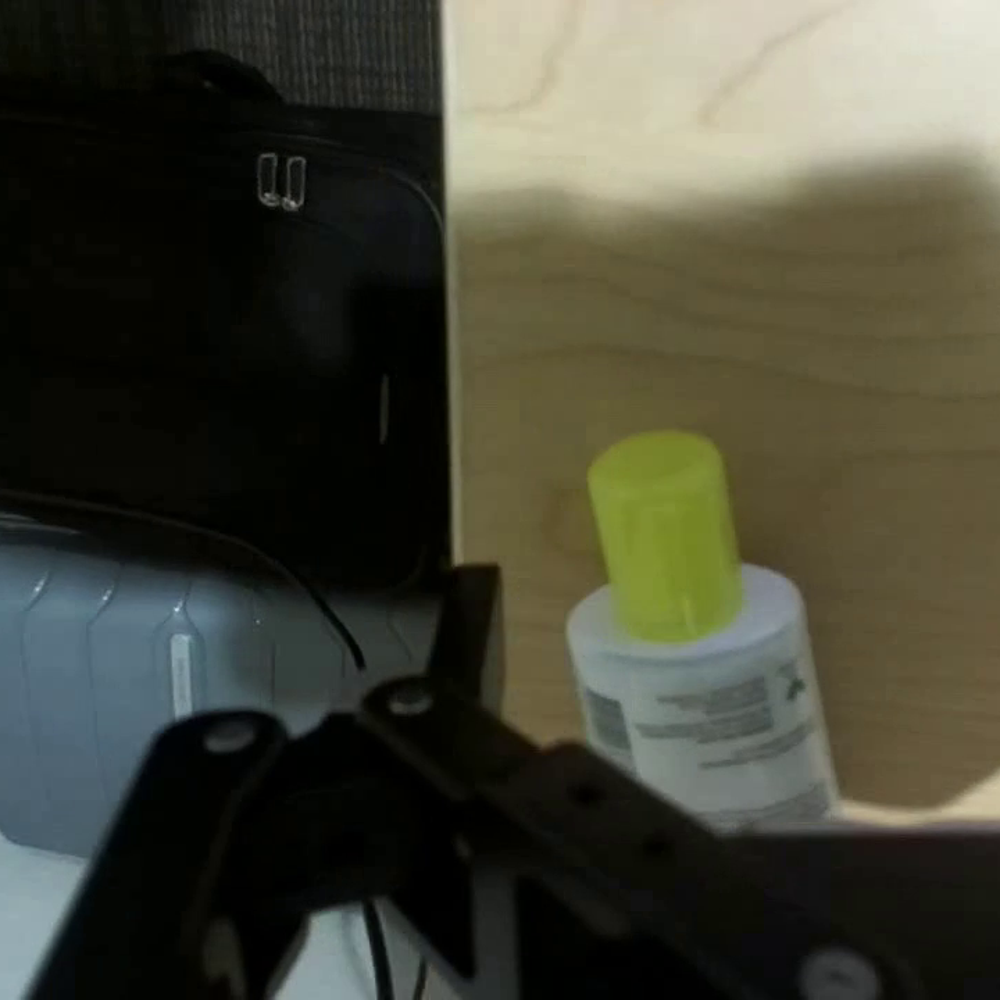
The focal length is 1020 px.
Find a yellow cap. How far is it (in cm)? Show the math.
Location: (657, 481)
Edges: (648, 432), (684, 640)
Size in pixels = √((684 − 648)² + (640 − 432)²) = 211 px
True size ≈ 3.4 cm
Distance = focal length × true size ÷ size in pixels = 1020 × 3.4 ÷ 211 = 16.4 cm
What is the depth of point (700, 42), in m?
0.15
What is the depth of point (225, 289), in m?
0.72
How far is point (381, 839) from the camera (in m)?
0.12
